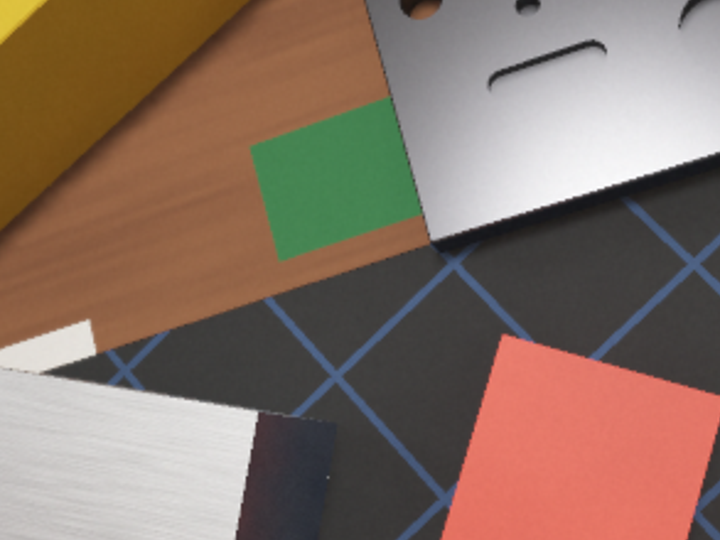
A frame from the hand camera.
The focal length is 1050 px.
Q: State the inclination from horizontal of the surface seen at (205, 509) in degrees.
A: 0
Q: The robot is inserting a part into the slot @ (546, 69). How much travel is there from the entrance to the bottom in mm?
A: 4
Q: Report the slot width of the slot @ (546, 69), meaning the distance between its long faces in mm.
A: 7
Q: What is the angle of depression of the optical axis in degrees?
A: 72
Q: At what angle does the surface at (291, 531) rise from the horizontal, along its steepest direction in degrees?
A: 90
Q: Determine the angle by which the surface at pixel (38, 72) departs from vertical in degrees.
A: 0
